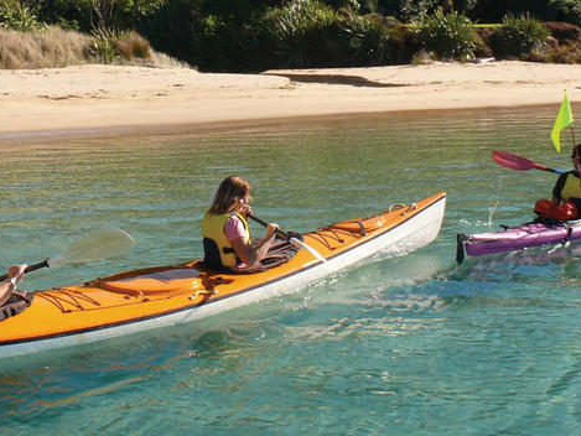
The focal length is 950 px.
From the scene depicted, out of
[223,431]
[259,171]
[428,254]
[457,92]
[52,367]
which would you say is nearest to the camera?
[223,431]

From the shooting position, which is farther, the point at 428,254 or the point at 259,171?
the point at 259,171

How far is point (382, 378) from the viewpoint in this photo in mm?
5862

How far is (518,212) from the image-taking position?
35.3 ft

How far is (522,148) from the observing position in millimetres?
15955

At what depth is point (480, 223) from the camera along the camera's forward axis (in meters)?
10.2

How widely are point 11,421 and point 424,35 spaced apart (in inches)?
969

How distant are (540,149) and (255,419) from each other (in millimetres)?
11601

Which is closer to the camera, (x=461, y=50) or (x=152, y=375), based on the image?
(x=152, y=375)

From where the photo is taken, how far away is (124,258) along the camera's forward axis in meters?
8.78

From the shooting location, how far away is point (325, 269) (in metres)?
7.81

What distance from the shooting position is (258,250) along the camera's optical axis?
7134 mm

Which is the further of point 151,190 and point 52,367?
point 151,190

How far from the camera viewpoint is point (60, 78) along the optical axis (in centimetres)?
2313

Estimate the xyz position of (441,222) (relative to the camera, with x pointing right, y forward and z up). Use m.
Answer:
(1.50, 9.61, -0.04)

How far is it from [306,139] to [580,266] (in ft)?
32.1

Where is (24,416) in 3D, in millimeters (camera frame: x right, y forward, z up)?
(-1531, 5337, -1145)

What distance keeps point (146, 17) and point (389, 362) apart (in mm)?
26984

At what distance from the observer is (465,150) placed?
15.7m

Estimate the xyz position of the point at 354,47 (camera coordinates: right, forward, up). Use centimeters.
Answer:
(194, 2910, 519)

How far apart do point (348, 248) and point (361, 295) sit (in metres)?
0.55

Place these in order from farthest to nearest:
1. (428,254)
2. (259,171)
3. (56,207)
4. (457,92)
(457,92) → (259,171) → (56,207) → (428,254)

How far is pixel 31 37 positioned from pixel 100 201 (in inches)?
587
